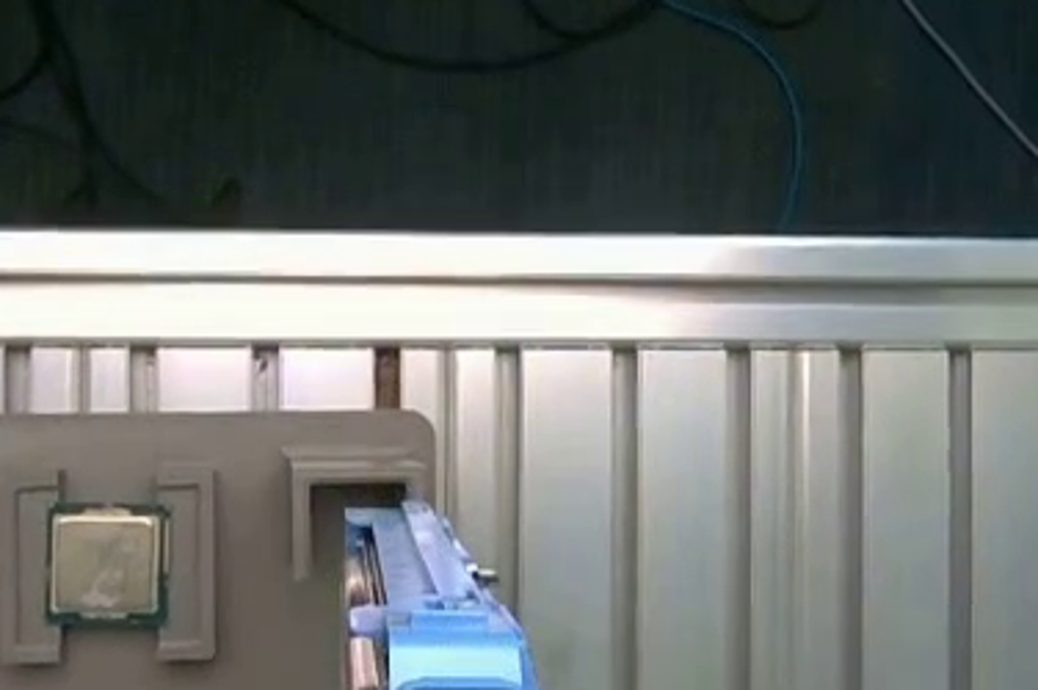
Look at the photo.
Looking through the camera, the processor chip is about thirteen inches away.
